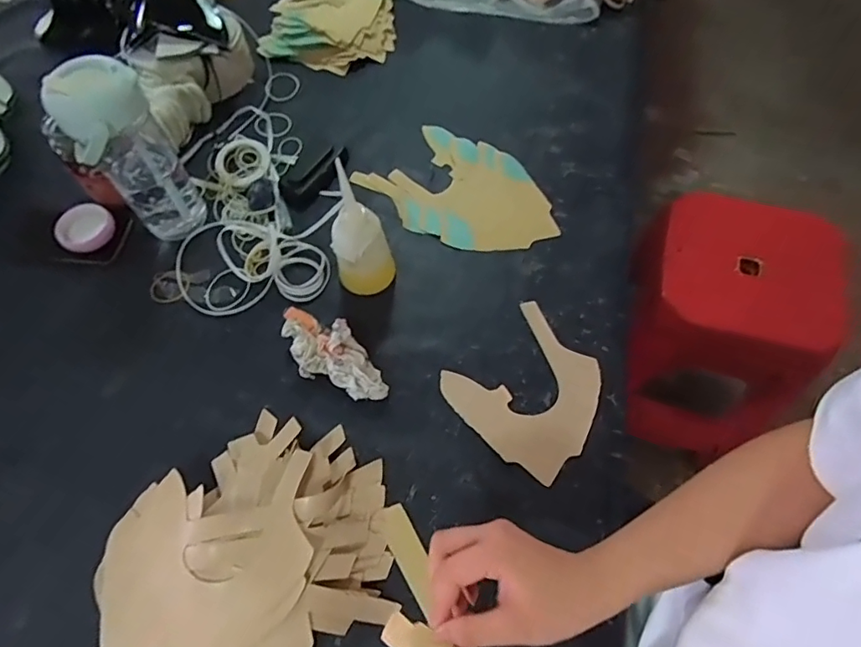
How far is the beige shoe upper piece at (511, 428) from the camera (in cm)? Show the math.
Endpoints: (440, 371), (554, 480)
Actual size ≈ 17.1 cm
Size in pixels = √((554 − 440)² + (480 − 371)²) = 158 px
Focal length ≈ 520 px
Depth = focal length × actual size / size in pixels = 520 × 17.1 / 158 = 56.3 cm
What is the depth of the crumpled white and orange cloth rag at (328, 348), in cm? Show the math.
Endpoints: (293, 306), (357, 400)
Actual size ≈ 12.5 cm
Size in pixels = √((357 − 293)² + (400 − 306)²) = 114 px
Depth = focal length × actual size / size in pixels = 520 × 12.5 / 114 = 57.0 cm
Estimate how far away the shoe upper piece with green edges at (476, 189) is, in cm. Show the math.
Endpoints: (353, 171), (538, 241)
Actual size ≈ 26.6 cm
Size in pixels = √((538 − 353)² + (241 − 171)²) = 198 px
Depth = focal length × actual size / size in pixels = 520 × 26.6 / 198 = 69.9 cm
